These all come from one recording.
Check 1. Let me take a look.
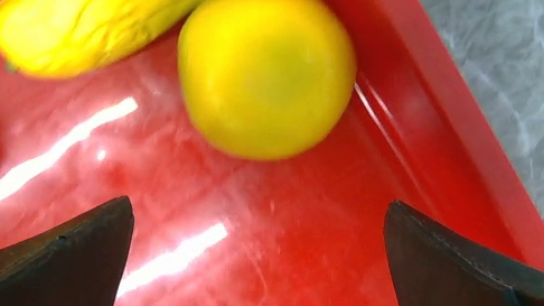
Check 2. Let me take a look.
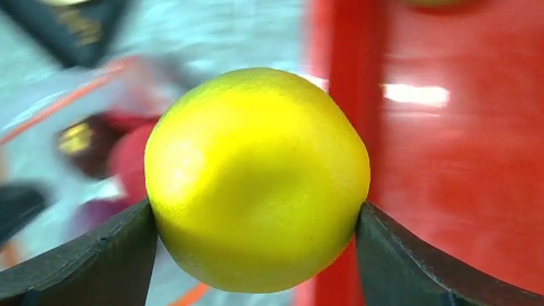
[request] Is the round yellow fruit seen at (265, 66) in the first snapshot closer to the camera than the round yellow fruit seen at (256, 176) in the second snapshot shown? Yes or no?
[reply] no
